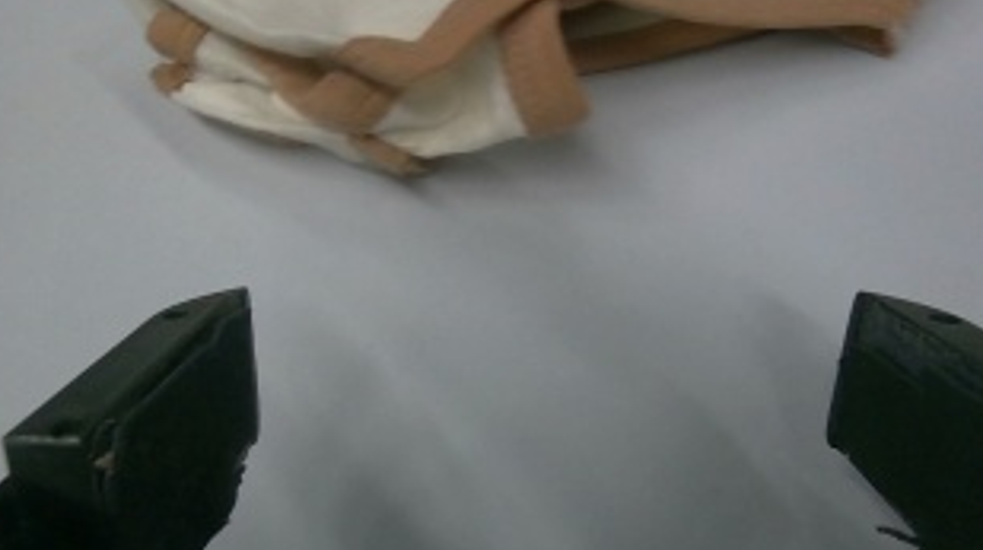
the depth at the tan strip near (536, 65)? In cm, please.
12.2 cm
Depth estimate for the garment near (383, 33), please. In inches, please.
4.9 in
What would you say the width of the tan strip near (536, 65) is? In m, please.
0.011 m
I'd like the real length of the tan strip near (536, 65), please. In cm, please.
2.3 cm
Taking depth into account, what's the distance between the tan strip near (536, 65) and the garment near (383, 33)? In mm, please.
29 mm
